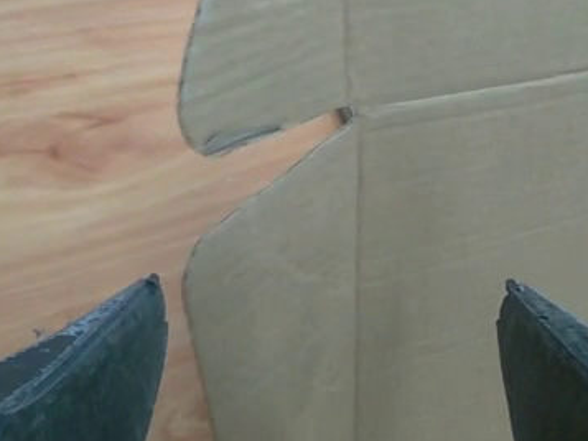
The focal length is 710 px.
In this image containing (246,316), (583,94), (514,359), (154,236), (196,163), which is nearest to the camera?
(514,359)

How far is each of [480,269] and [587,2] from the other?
7.8 cm

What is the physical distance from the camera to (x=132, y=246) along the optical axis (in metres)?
0.39

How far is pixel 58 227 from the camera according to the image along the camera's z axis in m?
0.39

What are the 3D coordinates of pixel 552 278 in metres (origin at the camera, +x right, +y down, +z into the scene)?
(0.082, 0.018, 0.219)

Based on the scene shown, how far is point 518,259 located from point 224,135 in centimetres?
11.1

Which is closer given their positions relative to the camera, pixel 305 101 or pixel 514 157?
pixel 305 101

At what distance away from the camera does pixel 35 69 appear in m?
0.45

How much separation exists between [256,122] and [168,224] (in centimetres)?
27.2

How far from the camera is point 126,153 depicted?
42.7 cm

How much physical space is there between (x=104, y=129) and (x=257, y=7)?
0.32 m

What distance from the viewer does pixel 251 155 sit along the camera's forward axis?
450mm

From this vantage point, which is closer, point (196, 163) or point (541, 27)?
point (541, 27)

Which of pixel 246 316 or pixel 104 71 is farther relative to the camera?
pixel 104 71

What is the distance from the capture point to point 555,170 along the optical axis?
19.5 centimetres

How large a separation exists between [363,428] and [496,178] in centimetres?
8.8

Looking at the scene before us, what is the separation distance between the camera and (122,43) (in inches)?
18.98

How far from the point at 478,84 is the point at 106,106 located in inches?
12.66

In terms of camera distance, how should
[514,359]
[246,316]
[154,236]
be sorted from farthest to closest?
1. [154,236]
2. [246,316]
3. [514,359]

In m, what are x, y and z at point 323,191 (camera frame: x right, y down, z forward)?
(0.007, -0.007, 0.165)

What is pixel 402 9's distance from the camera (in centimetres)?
15.2

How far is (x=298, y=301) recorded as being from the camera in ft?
0.57

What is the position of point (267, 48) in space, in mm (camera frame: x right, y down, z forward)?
(-5, -33, 136)
